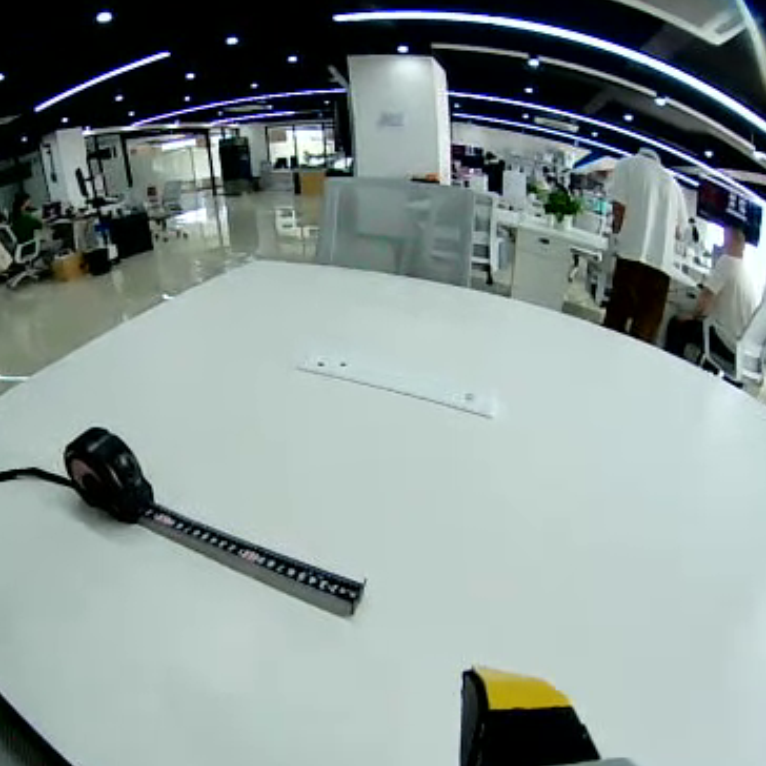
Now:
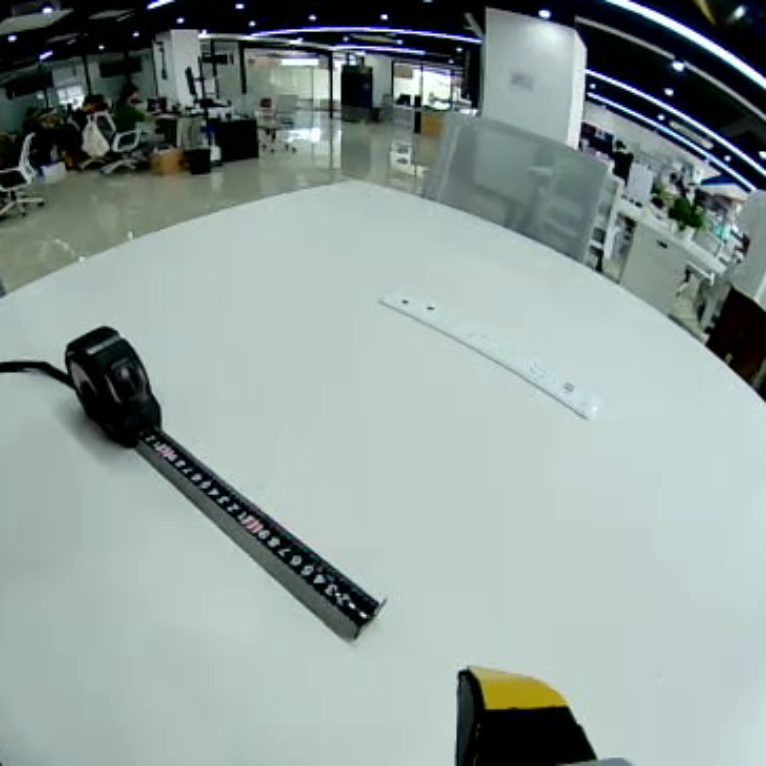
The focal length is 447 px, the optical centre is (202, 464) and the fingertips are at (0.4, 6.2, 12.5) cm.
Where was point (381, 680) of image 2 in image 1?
[379, 640]
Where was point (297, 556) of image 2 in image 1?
[291, 569]
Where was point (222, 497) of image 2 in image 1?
[221, 542]
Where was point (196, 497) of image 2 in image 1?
[200, 548]
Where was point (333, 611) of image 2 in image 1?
[331, 599]
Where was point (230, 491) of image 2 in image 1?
[226, 536]
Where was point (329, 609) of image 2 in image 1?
[327, 599]
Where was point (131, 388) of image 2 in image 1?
[129, 473]
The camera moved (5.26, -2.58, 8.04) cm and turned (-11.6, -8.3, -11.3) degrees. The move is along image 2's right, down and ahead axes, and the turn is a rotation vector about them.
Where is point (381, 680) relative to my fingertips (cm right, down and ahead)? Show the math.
In image 1: (379, 640)
Lens distortion: large, but it mostly cancels out here
Without the rotation = (379, 640) rotated by (11.6, 8.3, 11.3) degrees = (414, 587)
Parallax in y = 587 − 680 = -93 px
Pixels from centre = 587 − 464 = 123 px
Depth = (focal length × move down − pixels from centre × move ahead) / parallax = (447 × (-2.58) − 123 × 8.04) / (-93) = (-1153.26 − 988.92) / (-93) = -2142.18 / (-93) = 23.0 cm
Right of the camera ≈ 10.8 cm
Down from the camera ≈ 12.9 cm
Offset = (right, down, depth) − fingertips = (10.8, 12.9, 23.0) − (0.4, 6.2, 12.5) = (10.4, 6.7, 10.5) cm
Would the fingertips close on that exact spot? no
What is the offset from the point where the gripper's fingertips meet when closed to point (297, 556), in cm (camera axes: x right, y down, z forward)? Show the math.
In image 1: (291, 569)
Lens distortion: small
Without the rotation = (291, 569) rotated by (11.6, 8.3, 11.3) degrees = (343, 501)
Parallax in y = 501 − 556 = -55 px
Pixels from centre = 501 − 464 = 37 px
Depth = (focal length × move down − pixels from centre × move ahead) / parallax = (447 × (-2.58) − 37 × 8.04) / (-55) = (-1153.26 − 297.48) / (-55) = -1450.74 / (-55) = 26.4 cm
Right of the camera ≈ 5.8 cm
Down from the camera ≈ 5.6 cm
Offset = (right, down, depth) − fingertips = (5.8, 5.6, 26.4) − (0.4, 6.2, 12.5) = (5.4, -0.6, 13.9) cm
Would the fingertips close on that exact spot? no
